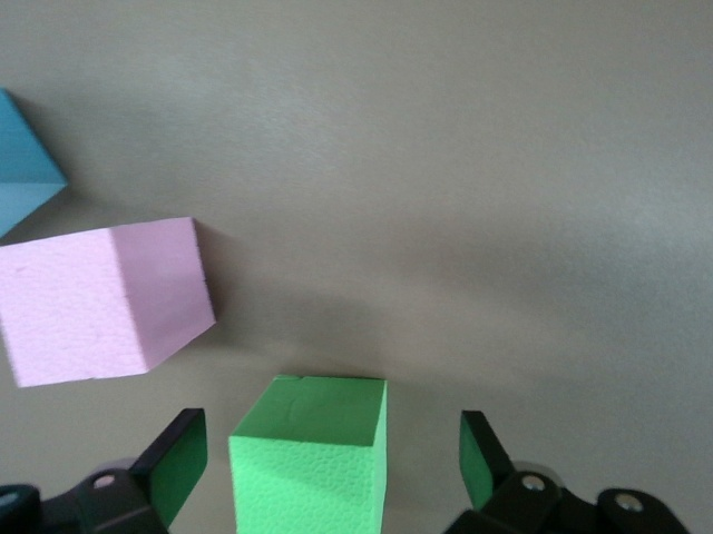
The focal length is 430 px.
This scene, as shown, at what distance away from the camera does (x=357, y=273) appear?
217 mm

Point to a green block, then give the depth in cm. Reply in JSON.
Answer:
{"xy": [313, 456], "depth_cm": 17.1}

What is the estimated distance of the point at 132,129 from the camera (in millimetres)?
217

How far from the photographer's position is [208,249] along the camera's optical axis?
22.4cm

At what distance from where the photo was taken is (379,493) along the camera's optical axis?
0.623 feet

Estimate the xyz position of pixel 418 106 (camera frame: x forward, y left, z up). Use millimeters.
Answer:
(199, -27, 76)

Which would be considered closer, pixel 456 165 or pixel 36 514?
pixel 36 514

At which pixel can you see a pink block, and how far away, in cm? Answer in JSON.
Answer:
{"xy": [106, 300], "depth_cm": 16.8}

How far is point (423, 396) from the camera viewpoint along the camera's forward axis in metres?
0.226

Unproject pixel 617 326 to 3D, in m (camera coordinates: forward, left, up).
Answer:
(0.205, -0.123, -0.026)

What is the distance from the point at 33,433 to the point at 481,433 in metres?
0.275

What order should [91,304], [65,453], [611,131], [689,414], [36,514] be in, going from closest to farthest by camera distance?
[36,514]
[91,304]
[611,131]
[689,414]
[65,453]

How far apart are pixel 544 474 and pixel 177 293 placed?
0.544 feet

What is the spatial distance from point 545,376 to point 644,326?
0.051m

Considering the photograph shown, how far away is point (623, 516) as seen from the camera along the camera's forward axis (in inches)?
3.59

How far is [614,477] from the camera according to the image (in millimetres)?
222

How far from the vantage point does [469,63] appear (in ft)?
0.631

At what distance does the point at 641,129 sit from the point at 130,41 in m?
0.242

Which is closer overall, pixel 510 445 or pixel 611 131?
pixel 611 131
